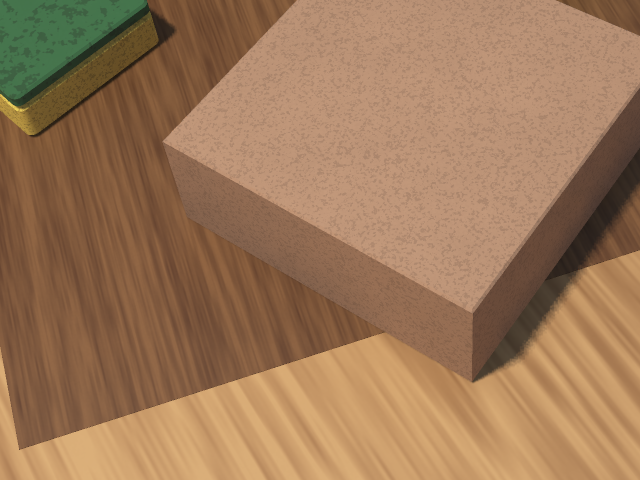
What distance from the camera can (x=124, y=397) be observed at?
405 millimetres

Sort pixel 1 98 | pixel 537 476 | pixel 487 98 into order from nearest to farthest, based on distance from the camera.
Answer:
pixel 537 476 < pixel 487 98 < pixel 1 98

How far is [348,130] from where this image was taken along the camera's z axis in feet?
1.31

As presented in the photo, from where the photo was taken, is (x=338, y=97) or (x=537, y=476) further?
(x=338, y=97)

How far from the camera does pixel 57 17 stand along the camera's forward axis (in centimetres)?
47.1

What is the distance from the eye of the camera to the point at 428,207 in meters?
0.38

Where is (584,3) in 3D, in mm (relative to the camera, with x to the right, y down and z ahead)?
(104, -93, 481)

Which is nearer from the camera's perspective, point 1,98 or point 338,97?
point 338,97

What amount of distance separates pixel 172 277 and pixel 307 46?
9.3cm

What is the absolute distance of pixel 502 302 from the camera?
381mm

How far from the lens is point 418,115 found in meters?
0.40

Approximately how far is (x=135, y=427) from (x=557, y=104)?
17.2 centimetres

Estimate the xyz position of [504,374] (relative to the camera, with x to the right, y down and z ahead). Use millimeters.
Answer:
(60, 43, 396)

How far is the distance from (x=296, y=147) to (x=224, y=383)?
81mm

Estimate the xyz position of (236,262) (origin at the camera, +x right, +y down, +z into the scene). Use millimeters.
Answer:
(-29, 8, 430)

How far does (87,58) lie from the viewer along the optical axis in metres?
0.47

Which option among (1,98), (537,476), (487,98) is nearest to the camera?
(537,476)

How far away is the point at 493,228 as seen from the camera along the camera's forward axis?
37.3 centimetres

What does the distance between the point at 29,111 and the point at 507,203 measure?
0.19 m

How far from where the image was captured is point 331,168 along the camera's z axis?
1.285ft

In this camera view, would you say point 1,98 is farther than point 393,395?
Yes

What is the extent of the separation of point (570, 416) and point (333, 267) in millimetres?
88

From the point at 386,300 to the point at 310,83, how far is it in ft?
0.26
